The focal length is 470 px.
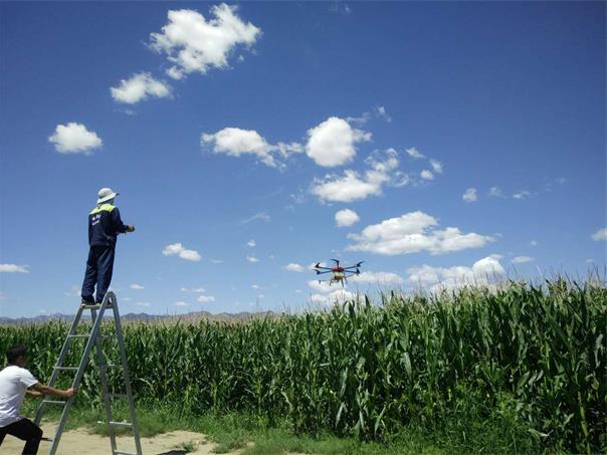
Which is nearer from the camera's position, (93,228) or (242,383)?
(93,228)

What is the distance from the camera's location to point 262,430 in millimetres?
10622

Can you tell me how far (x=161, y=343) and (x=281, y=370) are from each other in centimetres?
472

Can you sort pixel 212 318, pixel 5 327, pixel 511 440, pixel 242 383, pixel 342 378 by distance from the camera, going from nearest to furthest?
1. pixel 511 440
2. pixel 342 378
3. pixel 242 383
4. pixel 212 318
5. pixel 5 327

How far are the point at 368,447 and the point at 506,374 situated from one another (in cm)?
285

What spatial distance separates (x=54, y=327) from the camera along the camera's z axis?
1874 cm

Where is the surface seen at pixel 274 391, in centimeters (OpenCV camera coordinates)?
(-69, 395, 1142)

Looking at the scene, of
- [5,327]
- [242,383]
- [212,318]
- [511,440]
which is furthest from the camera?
[5,327]

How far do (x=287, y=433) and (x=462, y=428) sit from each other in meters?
3.84

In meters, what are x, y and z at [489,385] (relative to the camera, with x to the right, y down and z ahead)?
(3.42, 2.90, 8.71)

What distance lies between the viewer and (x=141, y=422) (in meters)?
11.3

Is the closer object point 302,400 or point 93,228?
point 93,228

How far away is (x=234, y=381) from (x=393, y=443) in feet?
17.3

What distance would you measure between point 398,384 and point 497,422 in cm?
191

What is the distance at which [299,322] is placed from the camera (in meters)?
12.3

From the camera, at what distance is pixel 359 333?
10.0 meters

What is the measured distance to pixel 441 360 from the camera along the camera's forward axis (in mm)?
9142

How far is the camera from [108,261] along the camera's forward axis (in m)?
8.46

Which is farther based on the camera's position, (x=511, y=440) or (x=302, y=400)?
(x=302, y=400)

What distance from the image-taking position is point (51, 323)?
19.5 metres

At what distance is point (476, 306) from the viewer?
31.6 feet

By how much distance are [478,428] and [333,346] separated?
3306mm

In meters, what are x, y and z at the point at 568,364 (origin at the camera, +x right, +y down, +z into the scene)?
(4.31, 2.23, 7.72)
